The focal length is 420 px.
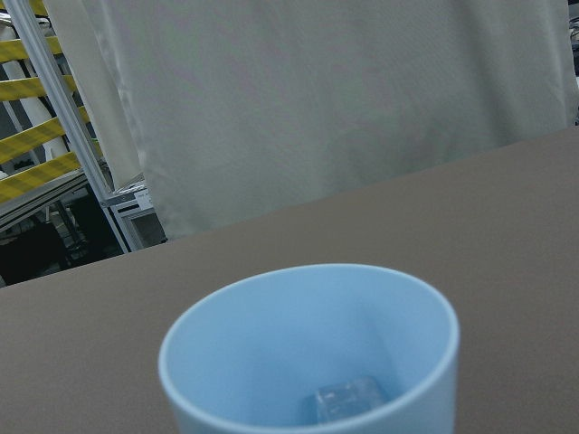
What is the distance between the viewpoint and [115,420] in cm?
23.1

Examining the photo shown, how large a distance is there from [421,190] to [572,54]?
798 mm

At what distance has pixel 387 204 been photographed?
400mm

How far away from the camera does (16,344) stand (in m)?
0.367

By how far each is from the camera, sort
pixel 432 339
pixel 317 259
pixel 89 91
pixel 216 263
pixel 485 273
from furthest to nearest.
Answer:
pixel 89 91
pixel 216 263
pixel 317 259
pixel 485 273
pixel 432 339

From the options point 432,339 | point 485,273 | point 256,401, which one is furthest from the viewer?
point 485,273

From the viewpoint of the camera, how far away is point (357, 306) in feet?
0.582

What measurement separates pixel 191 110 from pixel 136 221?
14.06 inches

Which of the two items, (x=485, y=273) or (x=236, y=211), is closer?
(x=485, y=273)

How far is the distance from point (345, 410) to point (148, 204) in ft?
3.270

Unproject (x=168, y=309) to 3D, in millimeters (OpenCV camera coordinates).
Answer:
(-97, 73, 338)

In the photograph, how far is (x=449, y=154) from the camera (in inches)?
39.52

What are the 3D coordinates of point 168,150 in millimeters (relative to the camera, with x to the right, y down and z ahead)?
(-292, -167, 1016)

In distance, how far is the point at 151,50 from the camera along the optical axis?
0.946m

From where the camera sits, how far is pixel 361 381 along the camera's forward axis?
176 millimetres

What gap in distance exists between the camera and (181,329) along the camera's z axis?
15.2 cm

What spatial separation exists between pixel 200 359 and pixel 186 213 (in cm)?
93.9

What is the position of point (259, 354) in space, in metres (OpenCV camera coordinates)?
(-0.013, 0.056, 0.175)

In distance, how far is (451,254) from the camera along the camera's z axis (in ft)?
0.929

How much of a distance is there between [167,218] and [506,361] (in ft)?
3.198

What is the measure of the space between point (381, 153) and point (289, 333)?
0.884 m

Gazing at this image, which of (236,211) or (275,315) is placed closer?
(275,315)

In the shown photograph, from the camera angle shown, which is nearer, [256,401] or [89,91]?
[256,401]
